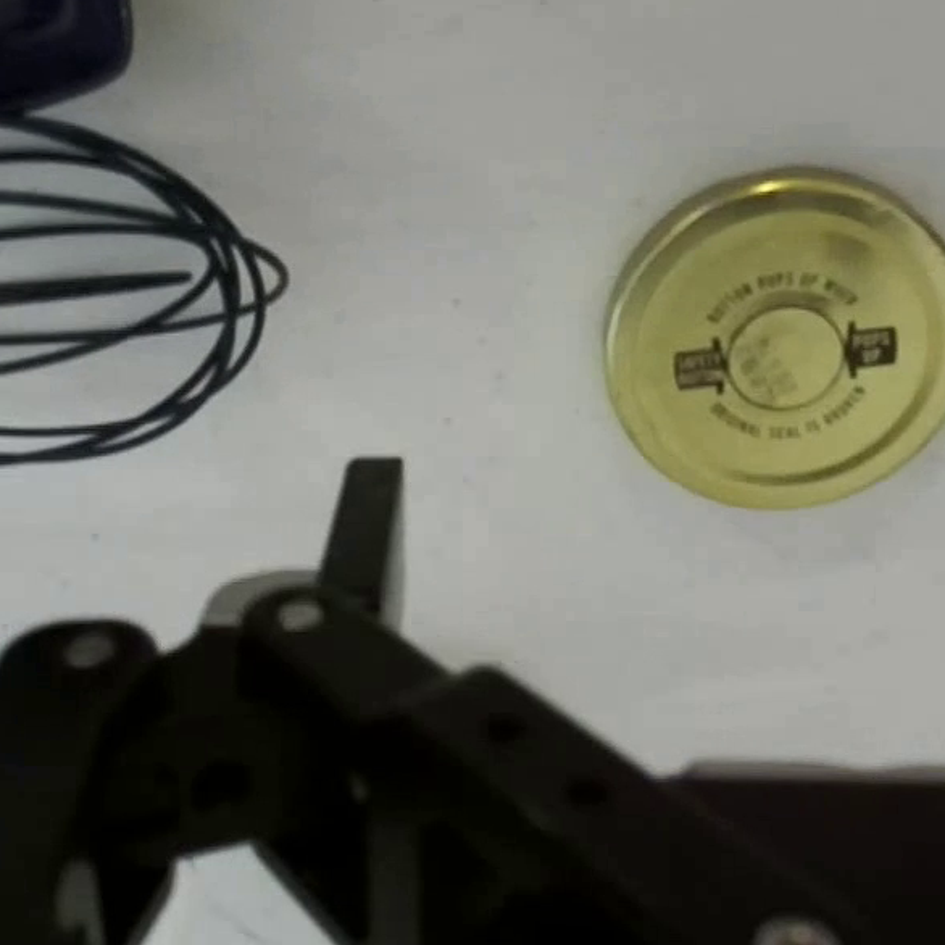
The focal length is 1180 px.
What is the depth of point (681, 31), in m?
0.205
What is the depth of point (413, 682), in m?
0.099
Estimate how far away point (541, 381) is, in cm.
23.5
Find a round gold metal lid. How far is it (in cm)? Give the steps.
Pixel: (790, 315)
Edges: (788, 170), (788, 507)
Size in pixels = 507 − 170 = 337 px
True size ≈ 6.6 cm
Depth = focal length × true size ÷ size in pixels = 1180 × 6.6 ÷ 337 = 23.1 cm
